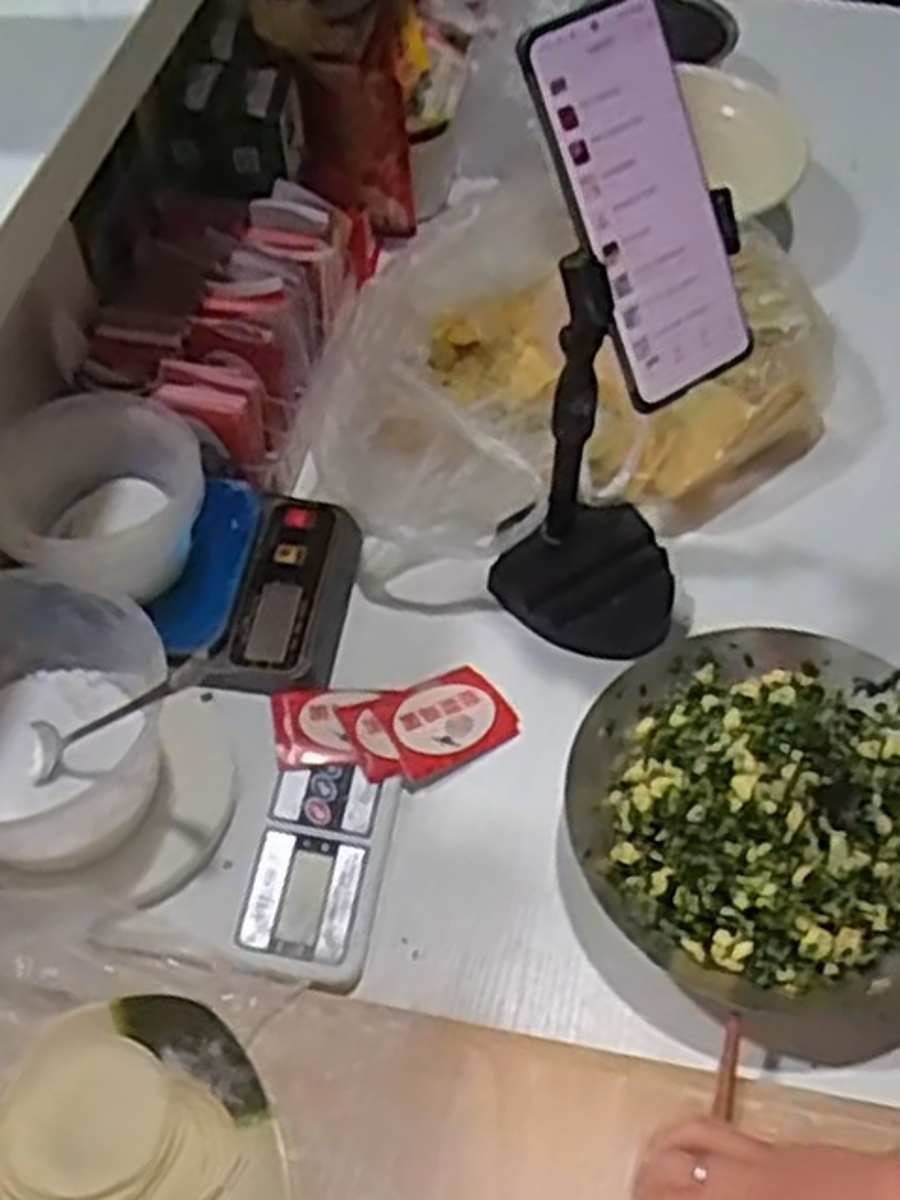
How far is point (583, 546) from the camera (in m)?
0.596
